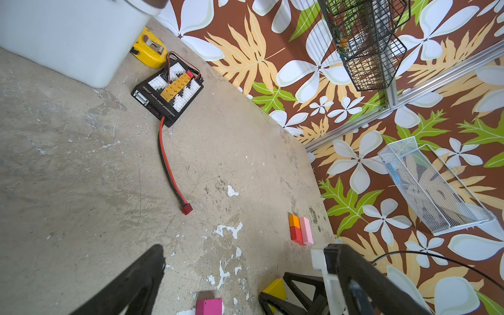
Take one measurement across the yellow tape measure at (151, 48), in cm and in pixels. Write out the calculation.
True span ≈ 5.3 cm
Opposite edges: (142, 62), (159, 38)
Span in the image = sqrt((159 - 142)^2 + (62 - 38)^2) = 29 px
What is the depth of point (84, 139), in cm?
19.2
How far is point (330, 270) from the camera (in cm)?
23.9
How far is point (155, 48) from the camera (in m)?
0.299
